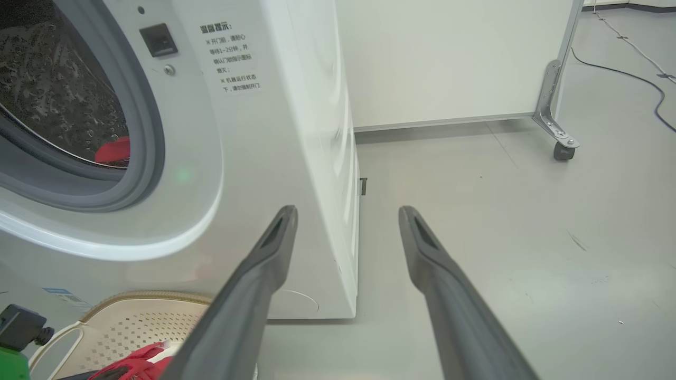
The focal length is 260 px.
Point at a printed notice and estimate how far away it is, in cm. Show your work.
Pixel: (226, 43)
Edge pixels: (209, 62), (254, 51)
Apparent size = √((254 − 209)² + (62 − 51)²) = 46 px
Real size ≈ 3.3 cm
Distance from the camera = focal length × real size ÷ apparent size = 260 × 3.3 ÷ 46 = 18.7 cm
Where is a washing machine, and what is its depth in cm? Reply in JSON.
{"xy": [177, 117], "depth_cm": 22.6}
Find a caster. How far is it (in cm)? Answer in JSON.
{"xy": [564, 152], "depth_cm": 65.7}
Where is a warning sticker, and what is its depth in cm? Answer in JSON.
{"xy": [62, 293], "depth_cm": 44.6}
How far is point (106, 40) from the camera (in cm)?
18.4
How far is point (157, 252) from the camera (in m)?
0.34
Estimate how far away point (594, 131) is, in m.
0.75
